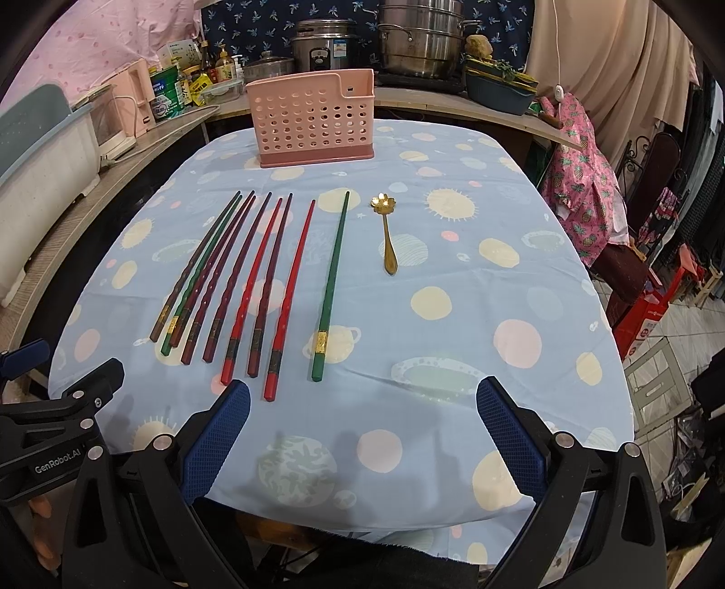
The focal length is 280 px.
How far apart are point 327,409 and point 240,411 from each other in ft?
0.31

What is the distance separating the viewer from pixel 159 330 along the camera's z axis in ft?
0.71

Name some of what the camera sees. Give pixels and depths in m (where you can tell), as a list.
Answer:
- blue basin (498, 94): 0.565 m
- rice cooker (324, 47)

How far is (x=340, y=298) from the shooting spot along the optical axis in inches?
9.46

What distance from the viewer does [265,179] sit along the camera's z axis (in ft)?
1.21

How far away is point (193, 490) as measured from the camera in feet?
0.19

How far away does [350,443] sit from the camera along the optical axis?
0.554 ft

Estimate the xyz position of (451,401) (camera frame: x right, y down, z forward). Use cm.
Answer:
(6.1, 6.9, 18.5)

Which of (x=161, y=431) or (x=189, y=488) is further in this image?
(x=161, y=431)

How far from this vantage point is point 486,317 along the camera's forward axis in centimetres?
22.5

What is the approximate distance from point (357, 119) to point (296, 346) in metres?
0.34

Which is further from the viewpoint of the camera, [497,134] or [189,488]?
[497,134]

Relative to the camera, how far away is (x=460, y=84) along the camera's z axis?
648mm

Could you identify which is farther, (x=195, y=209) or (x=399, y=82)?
(x=399, y=82)

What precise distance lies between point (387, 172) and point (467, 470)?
370 mm

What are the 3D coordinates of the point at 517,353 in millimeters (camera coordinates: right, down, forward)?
(125, 40, 204)

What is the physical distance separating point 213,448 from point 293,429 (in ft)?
0.35

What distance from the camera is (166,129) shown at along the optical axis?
47.1cm
